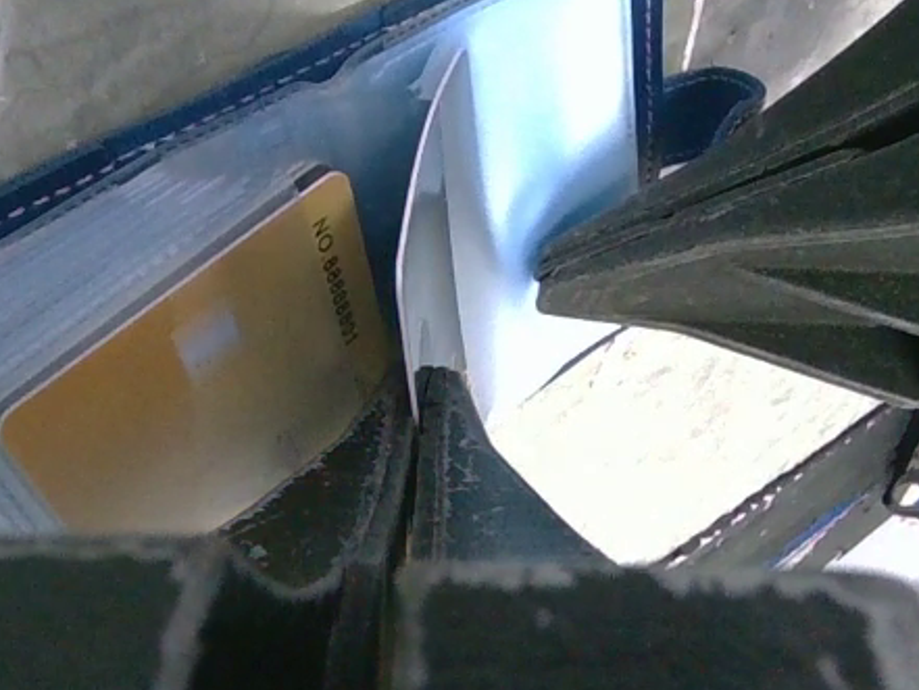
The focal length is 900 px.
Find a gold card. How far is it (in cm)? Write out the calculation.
Location: (188, 413)
Edge pixels: (56, 512), (370, 277)
Size in the image = sqrt((370 - 56)**2 + (512 - 277)**2) = 392 px
True size ~ 5.5 cm
Depth = focal length * true size / size in the image = 900 * 5.5 / 392 = 12.6 cm
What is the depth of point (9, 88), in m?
0.105
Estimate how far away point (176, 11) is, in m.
0.113
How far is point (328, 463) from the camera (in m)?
0.099
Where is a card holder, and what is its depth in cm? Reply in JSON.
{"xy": [321, 107], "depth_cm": 13.0}
